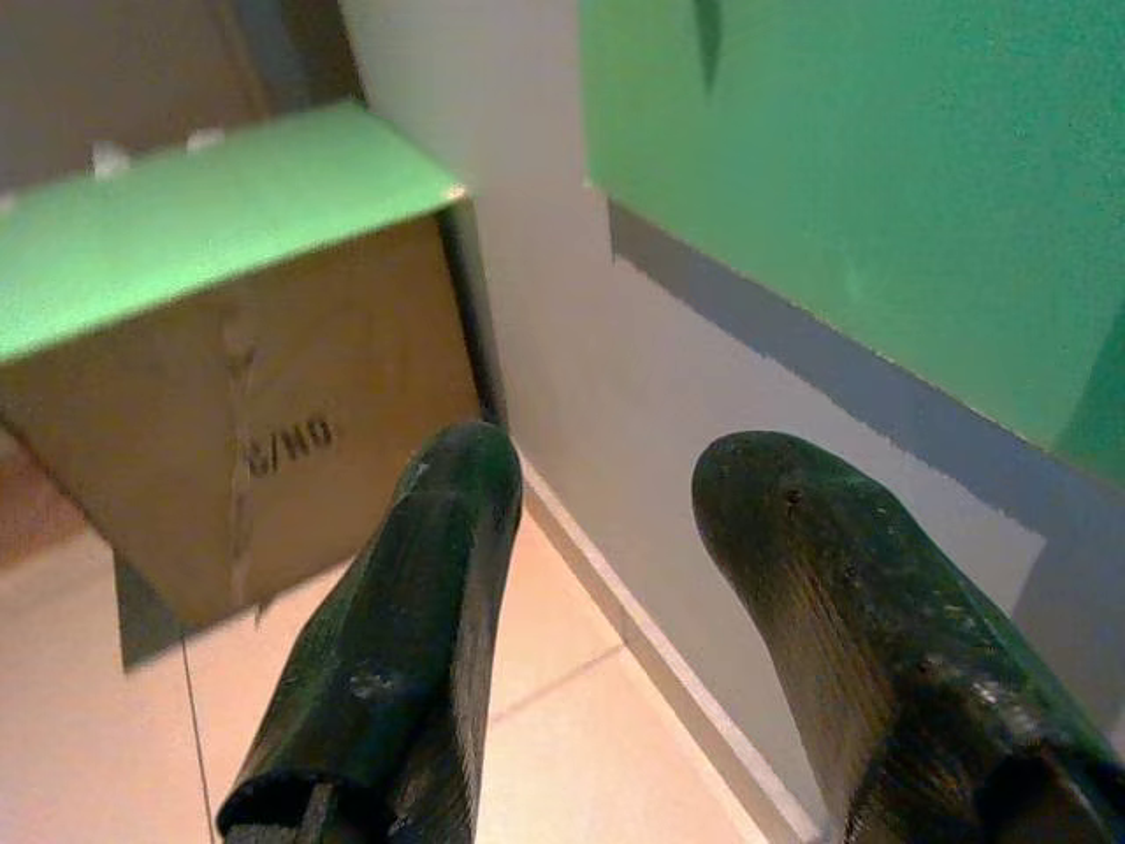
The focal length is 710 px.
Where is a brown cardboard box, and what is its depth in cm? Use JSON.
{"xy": [232, 429], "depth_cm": 84.6}
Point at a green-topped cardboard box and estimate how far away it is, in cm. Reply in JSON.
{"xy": [232, 343], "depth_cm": 78.6}
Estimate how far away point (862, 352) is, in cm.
31.9
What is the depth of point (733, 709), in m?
0.691
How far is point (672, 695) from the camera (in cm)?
81.0
